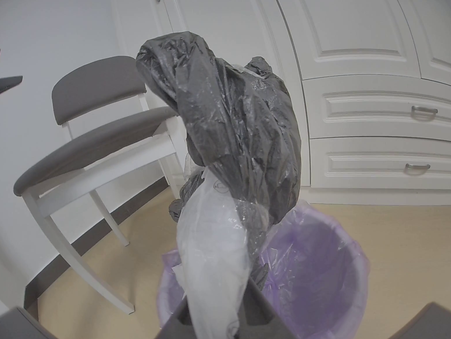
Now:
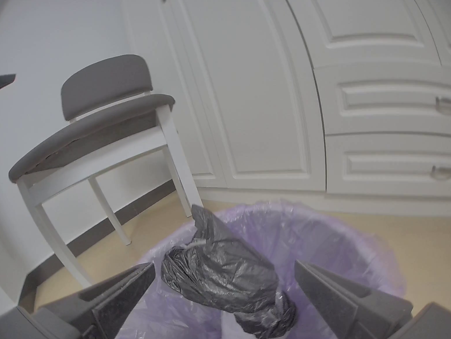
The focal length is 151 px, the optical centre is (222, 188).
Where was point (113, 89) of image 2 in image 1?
[107, 92]
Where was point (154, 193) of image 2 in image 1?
[146, 192]
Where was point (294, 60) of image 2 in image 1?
[285, 70]
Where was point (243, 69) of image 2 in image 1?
hidden
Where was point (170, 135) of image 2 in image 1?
[178, 143]
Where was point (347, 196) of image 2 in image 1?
[329, 190]
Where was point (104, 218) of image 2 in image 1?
[101, 219]
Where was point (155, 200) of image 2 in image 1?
[148, 198]
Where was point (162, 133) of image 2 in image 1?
[171, 142]
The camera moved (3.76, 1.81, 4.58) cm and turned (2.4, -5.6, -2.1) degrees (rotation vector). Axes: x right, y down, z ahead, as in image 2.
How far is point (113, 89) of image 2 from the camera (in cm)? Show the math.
In image 1: (107, 92)
Lens distortion: too large to triangulate
Depth ~ 43.7 cm
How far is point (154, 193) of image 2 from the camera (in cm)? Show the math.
In image 1: (146, 192)
Lens distortion: too large to triangulate
Depth ~ 100.2 cm
